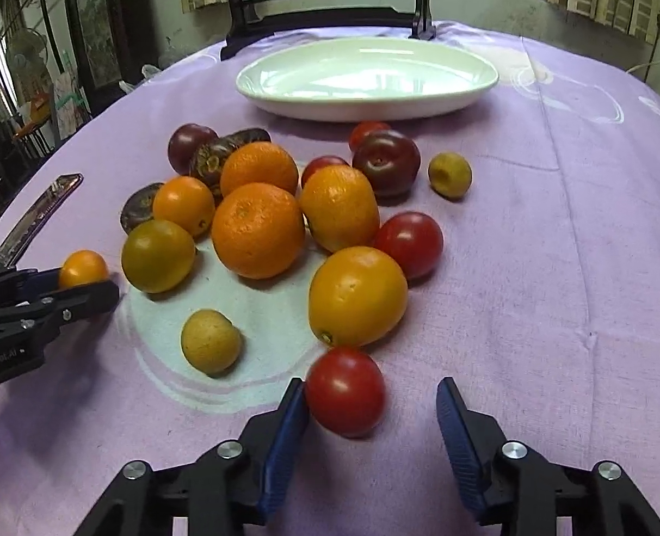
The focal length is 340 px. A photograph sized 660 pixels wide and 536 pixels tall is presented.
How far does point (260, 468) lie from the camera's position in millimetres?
69

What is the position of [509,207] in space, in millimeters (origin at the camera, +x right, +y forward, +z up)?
(105, 178, 39)

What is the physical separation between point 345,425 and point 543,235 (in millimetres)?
148

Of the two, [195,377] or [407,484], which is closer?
[407,484]

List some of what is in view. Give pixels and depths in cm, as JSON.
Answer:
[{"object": "red tomato", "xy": [346, 391], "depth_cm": 10.0}, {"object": "yellow-orange fruit", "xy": [358, 296], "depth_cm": 11.4}, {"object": "small yellow-brown fruit", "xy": [210, 342], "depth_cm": 12.3}]

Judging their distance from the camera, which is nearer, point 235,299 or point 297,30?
point 235,299

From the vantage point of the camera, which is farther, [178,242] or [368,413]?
[178,242]

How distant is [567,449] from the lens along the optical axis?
0.090 metres

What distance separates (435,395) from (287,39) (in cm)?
62.7

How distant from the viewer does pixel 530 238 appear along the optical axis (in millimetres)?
161

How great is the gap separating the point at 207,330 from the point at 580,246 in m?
0.196

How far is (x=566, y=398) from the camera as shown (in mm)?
103

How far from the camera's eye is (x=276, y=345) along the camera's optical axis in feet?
0.459

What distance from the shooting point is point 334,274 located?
0.394ft

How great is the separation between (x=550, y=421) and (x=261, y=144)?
0.635ft

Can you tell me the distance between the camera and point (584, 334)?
119 mm

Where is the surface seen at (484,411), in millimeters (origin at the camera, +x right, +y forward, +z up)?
(57, 108, -53)

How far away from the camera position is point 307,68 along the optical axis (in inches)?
14.01
